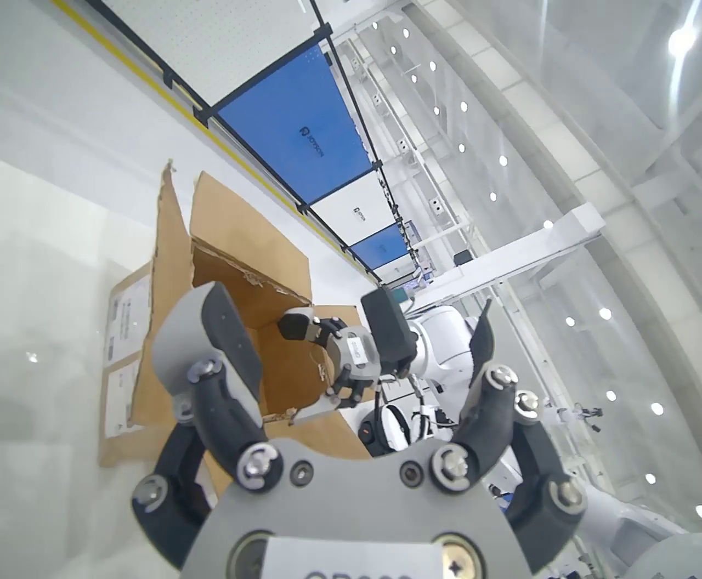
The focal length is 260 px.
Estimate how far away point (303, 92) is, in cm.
216.9
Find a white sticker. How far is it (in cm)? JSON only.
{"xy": [357, 348], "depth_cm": 31.3}
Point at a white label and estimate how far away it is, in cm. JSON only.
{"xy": [120, 380], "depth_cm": 30.2}
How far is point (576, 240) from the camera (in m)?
5.739
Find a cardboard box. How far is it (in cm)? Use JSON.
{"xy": [232, 246], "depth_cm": 40.5}
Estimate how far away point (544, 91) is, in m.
5.611
